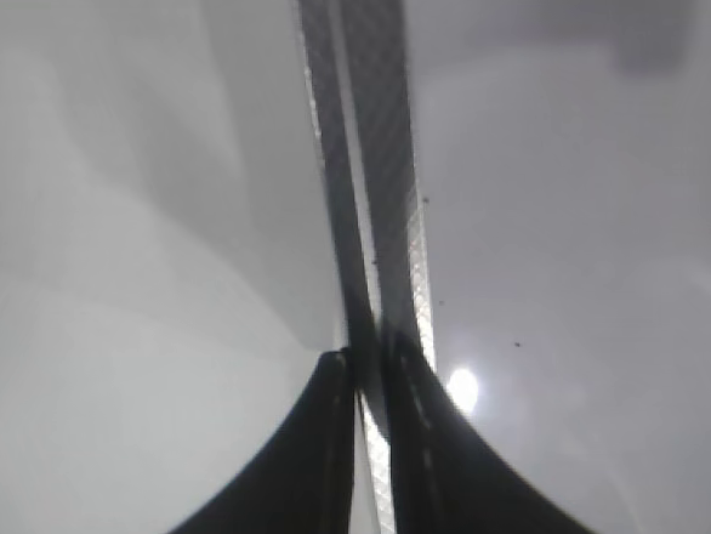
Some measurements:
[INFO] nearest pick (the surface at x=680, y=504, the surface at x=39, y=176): The surface at x=39, y=176.
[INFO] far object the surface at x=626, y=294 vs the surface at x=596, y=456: The surface at x=596, y=456.
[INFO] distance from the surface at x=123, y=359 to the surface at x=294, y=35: 3 inches.
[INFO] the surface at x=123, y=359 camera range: 5 inches.
